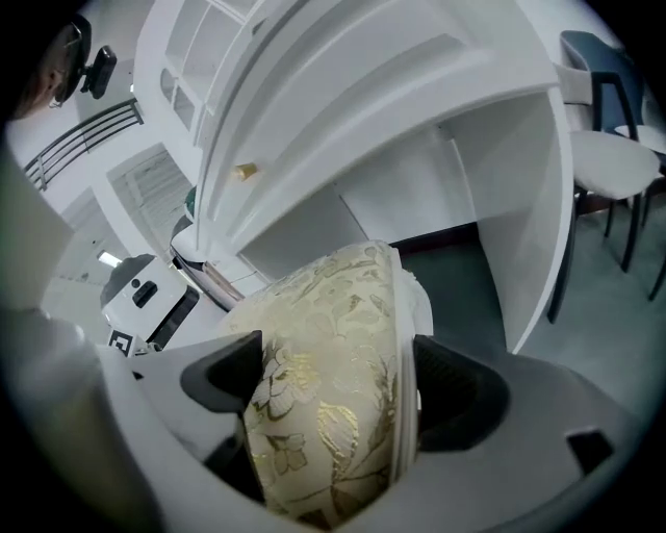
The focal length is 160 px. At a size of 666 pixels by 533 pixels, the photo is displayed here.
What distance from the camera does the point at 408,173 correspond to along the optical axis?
1.962ft

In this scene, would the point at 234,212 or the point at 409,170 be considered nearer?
the point at 234,212

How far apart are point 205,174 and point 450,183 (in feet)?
2.695

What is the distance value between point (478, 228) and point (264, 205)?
922mm

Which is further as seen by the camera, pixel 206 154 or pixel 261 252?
pixel 261 252

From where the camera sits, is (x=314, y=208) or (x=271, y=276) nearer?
(x=271, y=276)

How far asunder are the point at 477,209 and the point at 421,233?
1.007 feet

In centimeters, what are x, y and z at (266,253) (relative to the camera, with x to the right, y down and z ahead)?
(-21.4, -2.5, 46.8)

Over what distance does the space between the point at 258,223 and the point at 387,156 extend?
2.036 ft

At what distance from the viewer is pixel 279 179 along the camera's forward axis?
0.540 feet

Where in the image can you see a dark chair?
(608, 136)

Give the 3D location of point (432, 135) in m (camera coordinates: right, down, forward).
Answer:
(0.369, -0.479, 0.445)

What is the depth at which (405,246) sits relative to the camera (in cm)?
87.9

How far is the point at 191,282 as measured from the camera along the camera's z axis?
0.993m

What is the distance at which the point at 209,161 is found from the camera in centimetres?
18.1

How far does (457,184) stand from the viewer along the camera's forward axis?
53.9 centimetres

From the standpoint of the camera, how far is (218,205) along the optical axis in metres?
0.257

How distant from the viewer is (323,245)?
68.3 centimetres
